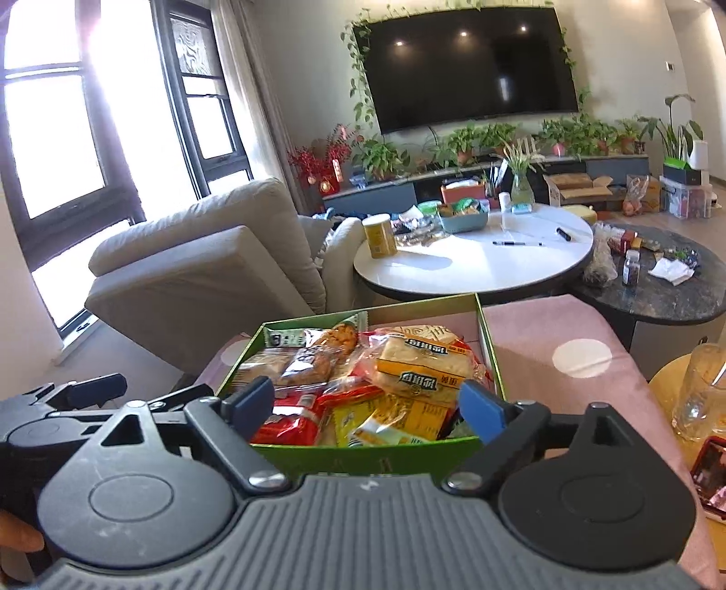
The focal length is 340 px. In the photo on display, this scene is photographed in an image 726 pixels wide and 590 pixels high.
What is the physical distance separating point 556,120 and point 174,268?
8.713 feet

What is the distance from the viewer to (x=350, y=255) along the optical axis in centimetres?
103.5

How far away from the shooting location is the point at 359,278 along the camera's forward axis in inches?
40.60

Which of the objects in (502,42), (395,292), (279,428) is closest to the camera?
(279,428)

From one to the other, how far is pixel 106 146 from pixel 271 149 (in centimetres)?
126.7

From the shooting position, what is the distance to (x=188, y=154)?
1.631m

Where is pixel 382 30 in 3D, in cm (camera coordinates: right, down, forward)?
(11.4, -195.6, 184.8)

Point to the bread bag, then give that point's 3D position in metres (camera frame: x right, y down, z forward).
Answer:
(421,367), at (0.040, 0.048, 0.241)

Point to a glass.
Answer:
[701, 390]

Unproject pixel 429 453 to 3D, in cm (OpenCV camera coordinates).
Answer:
(4.3, 10.4, 21.3)

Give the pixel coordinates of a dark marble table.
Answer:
(657, 290)

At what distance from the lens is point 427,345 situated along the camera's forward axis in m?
0.259

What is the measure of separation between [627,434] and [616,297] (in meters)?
0.811

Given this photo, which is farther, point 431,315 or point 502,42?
point 502,42

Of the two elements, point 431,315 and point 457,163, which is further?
point 457,163

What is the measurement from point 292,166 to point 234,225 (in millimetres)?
1939

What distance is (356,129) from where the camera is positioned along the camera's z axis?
2.275 meters

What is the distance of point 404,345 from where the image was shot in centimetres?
25.8

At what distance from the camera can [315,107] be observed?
7.315 ft

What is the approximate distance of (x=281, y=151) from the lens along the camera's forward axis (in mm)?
2243
